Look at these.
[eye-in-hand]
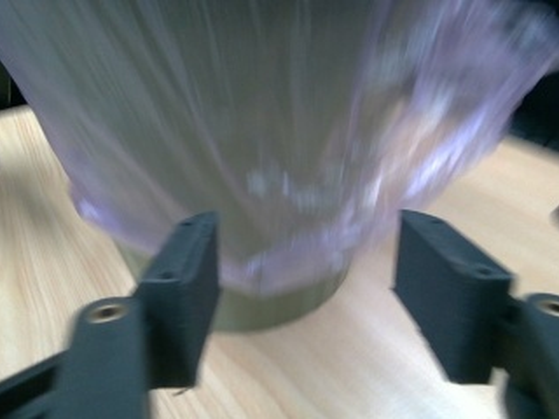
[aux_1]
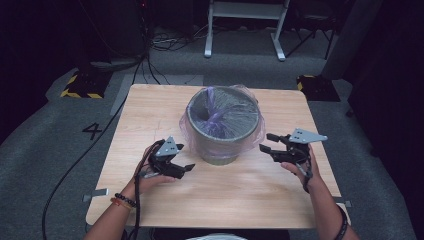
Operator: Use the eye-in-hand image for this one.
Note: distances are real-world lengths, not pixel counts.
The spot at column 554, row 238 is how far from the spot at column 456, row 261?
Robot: It comes to 28.0 centimetres.
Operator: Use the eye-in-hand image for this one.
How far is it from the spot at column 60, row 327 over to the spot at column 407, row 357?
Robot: roughly 20.6 centimetres
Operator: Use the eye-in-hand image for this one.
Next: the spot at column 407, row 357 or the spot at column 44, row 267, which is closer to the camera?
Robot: The spot at column 407, row 357 is in front.
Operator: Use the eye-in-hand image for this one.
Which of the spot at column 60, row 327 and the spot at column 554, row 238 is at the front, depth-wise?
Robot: The closer one is the spot at column 60, row 327.
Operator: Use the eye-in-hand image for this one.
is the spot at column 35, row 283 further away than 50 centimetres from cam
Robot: no
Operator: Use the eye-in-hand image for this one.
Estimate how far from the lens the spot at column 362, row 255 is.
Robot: It's roughly 27.5 centimetres from the lens.
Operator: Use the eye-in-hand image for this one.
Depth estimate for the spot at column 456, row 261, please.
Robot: The depth is 7.5 centimetres.
